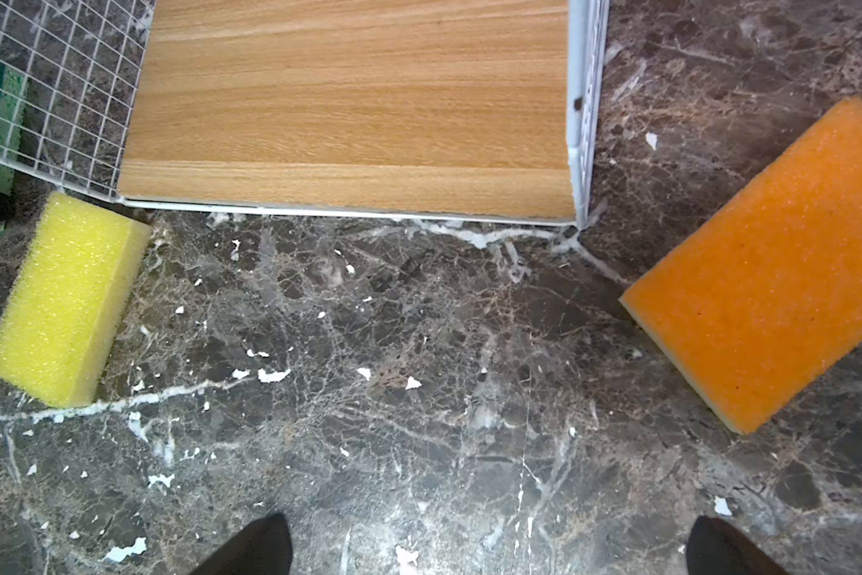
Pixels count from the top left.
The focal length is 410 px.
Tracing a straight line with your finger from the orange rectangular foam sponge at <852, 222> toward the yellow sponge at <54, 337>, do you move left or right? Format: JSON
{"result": "left"}

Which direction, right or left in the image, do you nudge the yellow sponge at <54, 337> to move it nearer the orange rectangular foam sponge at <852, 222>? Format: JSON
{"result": "right"}

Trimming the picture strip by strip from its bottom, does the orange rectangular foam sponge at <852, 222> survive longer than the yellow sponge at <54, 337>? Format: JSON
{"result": "yes"}

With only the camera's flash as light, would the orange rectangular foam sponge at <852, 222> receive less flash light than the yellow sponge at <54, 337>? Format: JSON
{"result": "no"}

